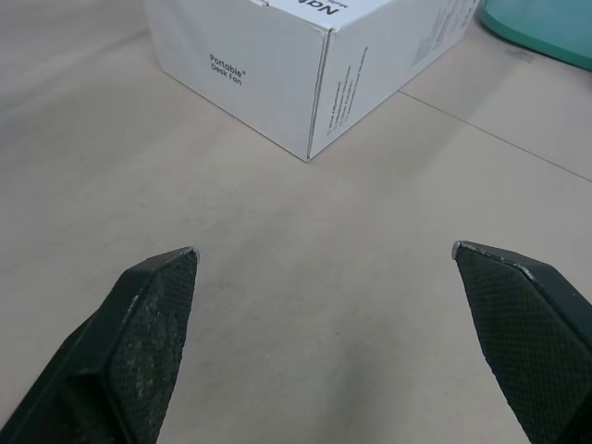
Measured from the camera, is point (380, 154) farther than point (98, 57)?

No

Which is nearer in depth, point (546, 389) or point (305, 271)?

point (546, 389)

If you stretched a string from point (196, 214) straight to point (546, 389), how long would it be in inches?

6.6

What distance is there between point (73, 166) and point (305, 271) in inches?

5.8

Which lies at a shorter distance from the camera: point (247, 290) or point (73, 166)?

point (247, 290)

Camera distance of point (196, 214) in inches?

7.8

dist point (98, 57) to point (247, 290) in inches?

9.3

